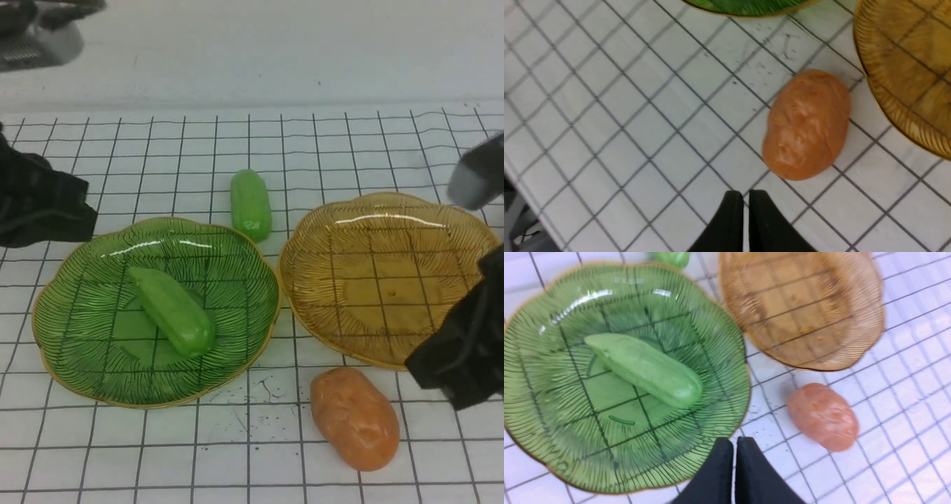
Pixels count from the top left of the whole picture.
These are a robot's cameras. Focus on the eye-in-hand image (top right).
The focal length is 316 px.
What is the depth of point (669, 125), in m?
0.324
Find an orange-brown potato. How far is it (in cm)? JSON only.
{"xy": [807, 124], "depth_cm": 23.6}
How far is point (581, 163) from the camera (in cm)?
33.8
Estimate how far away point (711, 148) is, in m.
0.310
